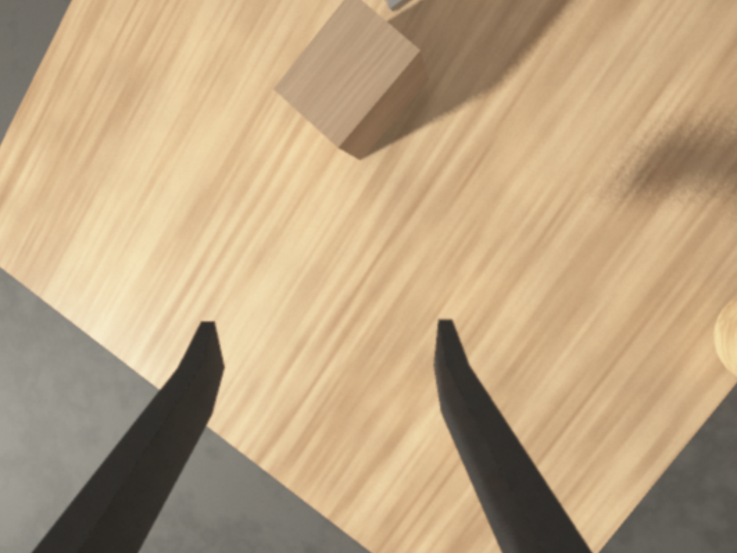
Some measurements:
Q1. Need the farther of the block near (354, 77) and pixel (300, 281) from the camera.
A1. pixel (300, 281)

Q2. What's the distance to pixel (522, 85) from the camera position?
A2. 22.6 centimeters

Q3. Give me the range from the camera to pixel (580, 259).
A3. 22.9 centimeters

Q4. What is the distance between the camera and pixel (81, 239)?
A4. 27.3 centimeters

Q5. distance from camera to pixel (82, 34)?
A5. 26.2 centimeters

